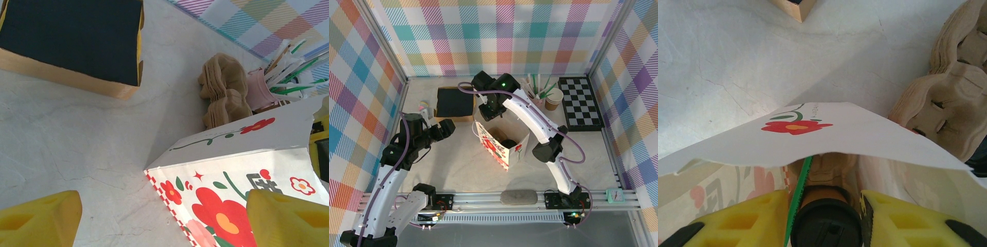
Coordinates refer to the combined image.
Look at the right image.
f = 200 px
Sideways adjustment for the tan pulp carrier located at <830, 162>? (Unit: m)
0.013 m to the right.
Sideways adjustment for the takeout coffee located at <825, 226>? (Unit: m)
0.004 m to the right.
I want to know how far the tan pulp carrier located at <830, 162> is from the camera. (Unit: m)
I'd say 0.307 m.
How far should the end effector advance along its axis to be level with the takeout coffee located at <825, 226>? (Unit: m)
That'd be 0.086 m.
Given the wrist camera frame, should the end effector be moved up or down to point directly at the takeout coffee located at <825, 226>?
Looks like down.
